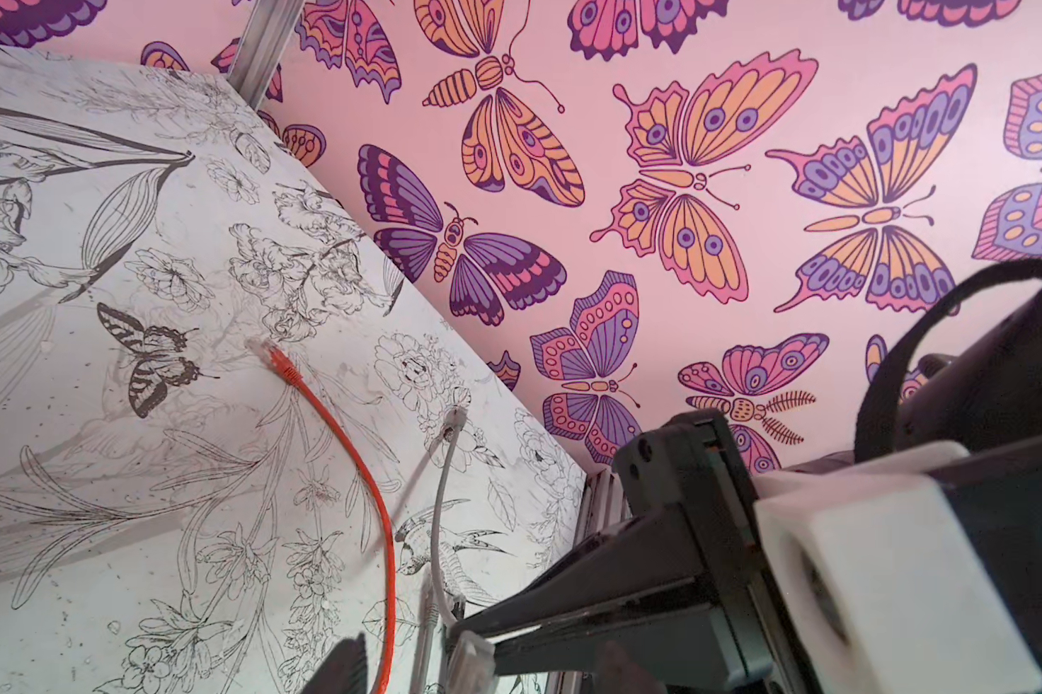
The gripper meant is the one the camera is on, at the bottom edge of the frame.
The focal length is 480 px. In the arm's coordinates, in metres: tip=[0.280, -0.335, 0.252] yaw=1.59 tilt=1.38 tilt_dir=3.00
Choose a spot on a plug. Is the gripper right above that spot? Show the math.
Plug: at (471, 671)
Where the gripper would land: below the picture
Offset right in the picture ≈ 0.027 m
Offset up in the picture ≈ 0.017 m
Picture right, in the arm's axes = (cos(yaw), sin(yaw)) = (cos(1.59), sin(1.59)) = (-0.019, 1.000)
Picture up, in the arm's axes = (-sin(yaw), cos(yaw)) = (-1.000, -0.019)
Move = offset right × picture right + offset up × picture up = 0.027 × (-0.019, 1.000) + 0.017 × (-1.000, -0.019) = (-0.018, 0.027) m
Target = tip + move = (0.280, -0.335) + (-0.018, 0.027) = (0.262, -0.308) m
Length of the move = √((-0.018)² + 0.027²) = 0.032 m
Lined up (within 0.02 m)? 0.032 ≥ 0.02, so no
